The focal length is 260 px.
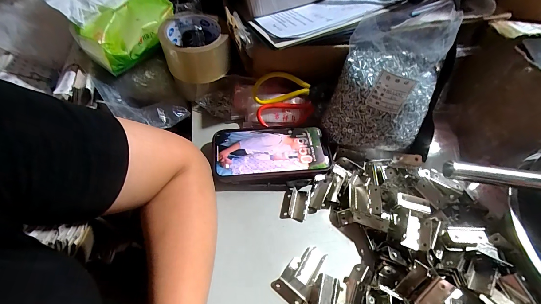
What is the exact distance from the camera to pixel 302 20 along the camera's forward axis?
14.04 inches

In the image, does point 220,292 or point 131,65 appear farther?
point 131,65

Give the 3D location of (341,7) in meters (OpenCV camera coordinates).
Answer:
(0.098, -0.199, 0.365)

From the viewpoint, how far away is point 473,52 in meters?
0.36

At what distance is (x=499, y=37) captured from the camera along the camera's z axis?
33.6 centimetres

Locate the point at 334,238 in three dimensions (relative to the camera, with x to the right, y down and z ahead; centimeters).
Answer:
(8.1, 11.0, 33.7)

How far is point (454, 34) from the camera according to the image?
0.929 feet

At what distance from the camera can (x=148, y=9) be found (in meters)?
0.38

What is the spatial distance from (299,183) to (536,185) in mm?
257

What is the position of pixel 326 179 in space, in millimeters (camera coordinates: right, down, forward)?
(81, 40, 383)

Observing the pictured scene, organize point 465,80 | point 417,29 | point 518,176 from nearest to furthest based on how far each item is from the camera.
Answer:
point 518,176, point 417,29, point 465,80

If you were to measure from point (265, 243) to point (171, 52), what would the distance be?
278 millimetres

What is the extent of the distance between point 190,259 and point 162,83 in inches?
11.28

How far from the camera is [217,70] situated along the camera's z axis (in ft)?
1.25

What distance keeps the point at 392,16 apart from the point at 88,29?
0.40 m

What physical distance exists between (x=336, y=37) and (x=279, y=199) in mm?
222

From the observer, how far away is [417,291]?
285 millimetres

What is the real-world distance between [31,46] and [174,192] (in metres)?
0.39

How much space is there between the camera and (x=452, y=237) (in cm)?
29.2

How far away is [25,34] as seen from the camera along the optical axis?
41.8cm

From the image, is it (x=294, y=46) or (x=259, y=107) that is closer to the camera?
(x=294, y=46)

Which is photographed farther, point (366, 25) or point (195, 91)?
point (195, 91)

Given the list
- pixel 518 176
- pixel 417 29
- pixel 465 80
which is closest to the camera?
pixel 518 176
